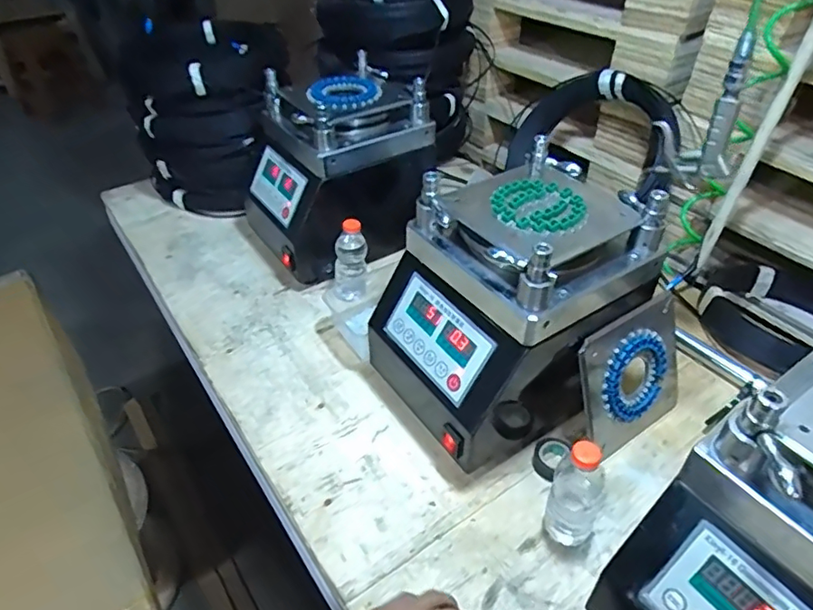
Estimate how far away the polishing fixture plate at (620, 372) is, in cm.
68.3
